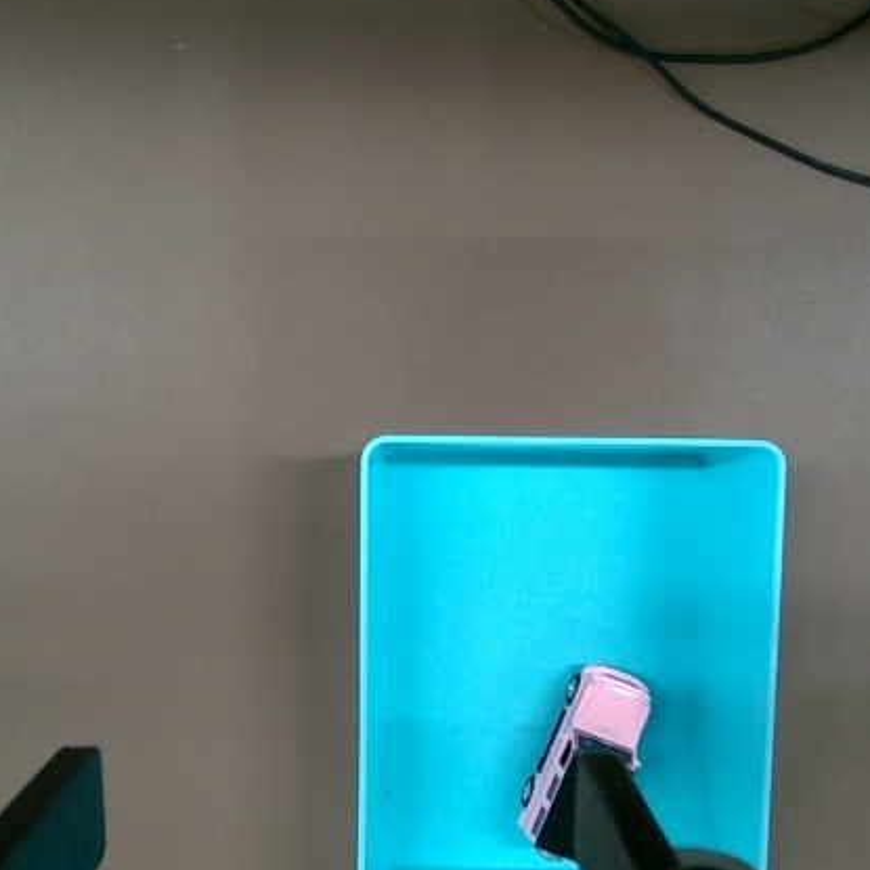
Work out how far left or right the turquoise bin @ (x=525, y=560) is from the claw. Measure in cm. Answer: The side-to-side move that centers the gripper on the turquoise bin is 10.1 cm to the right.
After going 92 cm forward, am I still short of the turquoise bin? Return a boolean. Answer: False
